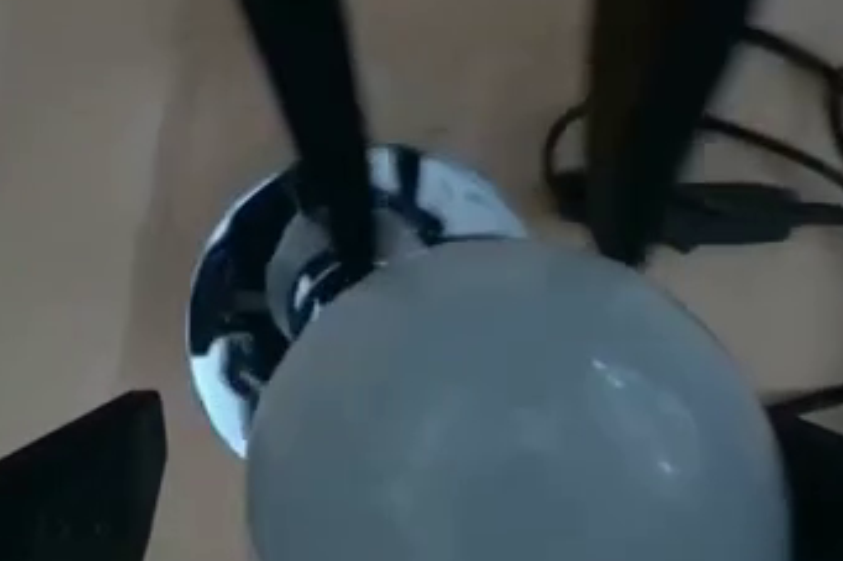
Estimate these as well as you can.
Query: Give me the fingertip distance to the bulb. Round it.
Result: 4 cm
